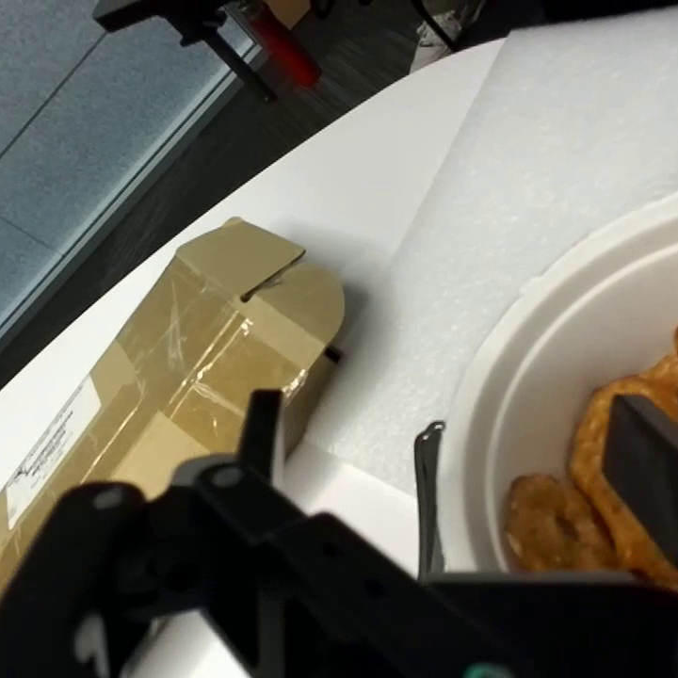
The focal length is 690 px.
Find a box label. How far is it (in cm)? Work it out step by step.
Location: (84, 403)
Edge pixels: (7, 508), (95, 389)
Span in pixels = √((95 − 7)² + (508 − 389)²) = 148 px
True span ≈ 7.7 cm
Distance = focal length × true span ÷ span in pixels = 690 × 7.7 ÷ 148 = 35.9 cm
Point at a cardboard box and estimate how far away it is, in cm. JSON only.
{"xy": [230, 328], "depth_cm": 28.1}
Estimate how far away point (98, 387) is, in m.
0.355
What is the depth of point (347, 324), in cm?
33.1
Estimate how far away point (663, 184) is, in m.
0.258
